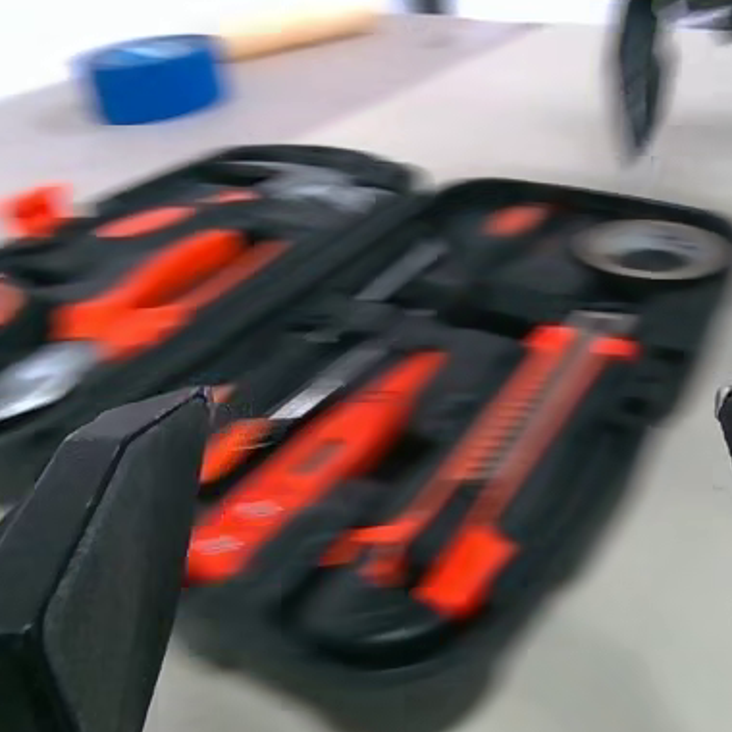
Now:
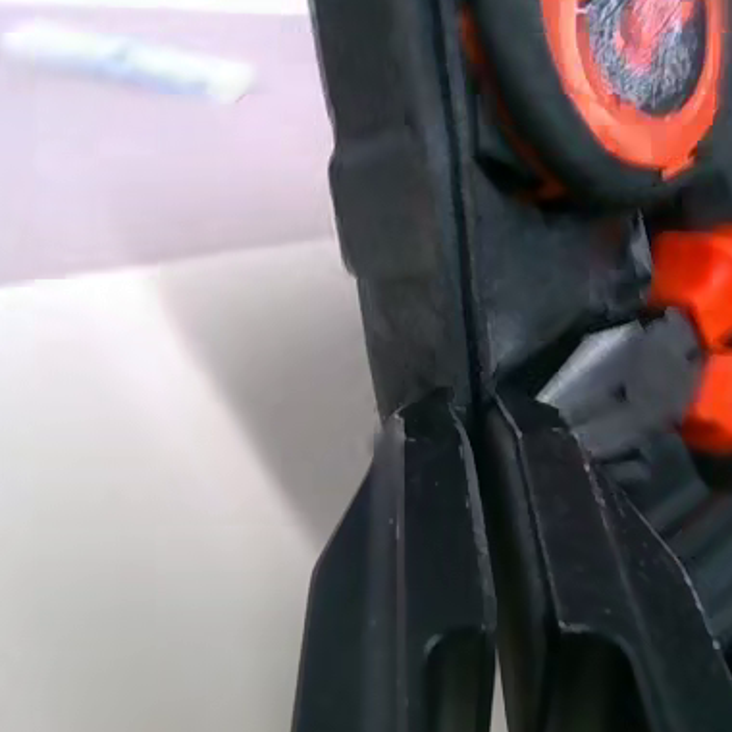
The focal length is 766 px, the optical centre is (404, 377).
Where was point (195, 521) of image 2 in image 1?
out of view
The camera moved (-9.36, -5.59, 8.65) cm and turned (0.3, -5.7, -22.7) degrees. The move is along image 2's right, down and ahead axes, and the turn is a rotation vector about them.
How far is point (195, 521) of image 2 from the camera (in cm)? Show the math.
In image 1: out of view, so can't triangulate
Depth by eye ≈ 18.1 cm
